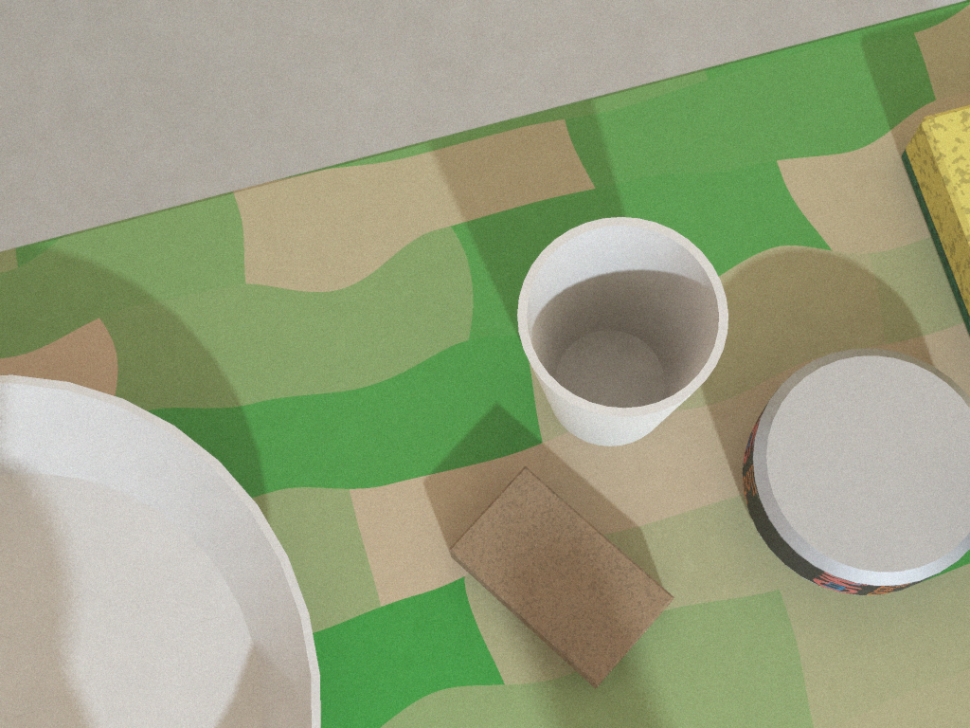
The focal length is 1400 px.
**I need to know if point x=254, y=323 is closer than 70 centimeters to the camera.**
yes

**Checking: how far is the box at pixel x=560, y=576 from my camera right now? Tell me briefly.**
Maybe 49.4 centimeters.

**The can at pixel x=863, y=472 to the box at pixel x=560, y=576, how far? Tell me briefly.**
Somewhere around 11.2 centimeters.

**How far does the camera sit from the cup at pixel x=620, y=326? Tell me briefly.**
It's about 53.2 centimeters away.

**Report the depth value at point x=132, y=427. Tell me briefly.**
Somewhere near 49.6 centimeters.

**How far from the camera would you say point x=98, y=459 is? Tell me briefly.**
Maybe 51.6 centimeters.

